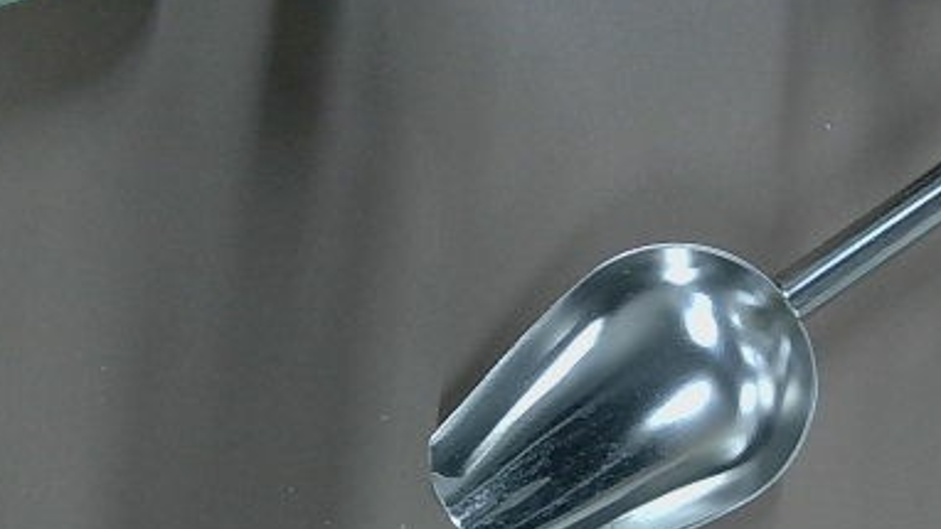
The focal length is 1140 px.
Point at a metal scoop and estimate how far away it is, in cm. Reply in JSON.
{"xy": [654, 402], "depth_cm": 41.0}
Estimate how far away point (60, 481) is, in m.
0.42
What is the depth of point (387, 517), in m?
0.43
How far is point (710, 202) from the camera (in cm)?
43.8
